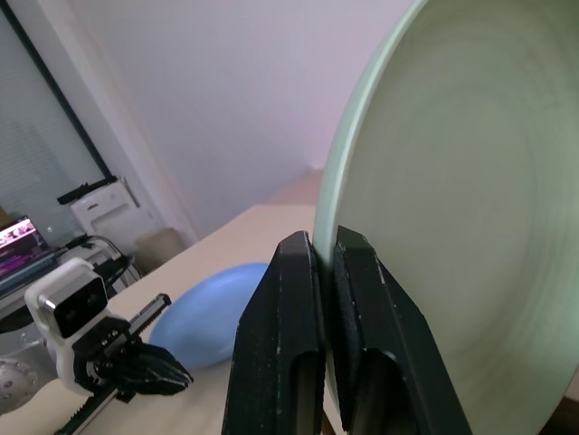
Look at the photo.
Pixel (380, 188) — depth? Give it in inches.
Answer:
approx. 4.4 in
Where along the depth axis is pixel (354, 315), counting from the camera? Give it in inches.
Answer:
approx. 2.5 in
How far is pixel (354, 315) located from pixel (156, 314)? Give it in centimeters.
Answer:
approx. 28.4 cm
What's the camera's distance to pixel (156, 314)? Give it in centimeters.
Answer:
approx. 31.1 cm
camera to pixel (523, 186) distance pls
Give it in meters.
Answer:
approx. 0.160 m
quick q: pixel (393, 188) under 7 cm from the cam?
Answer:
no
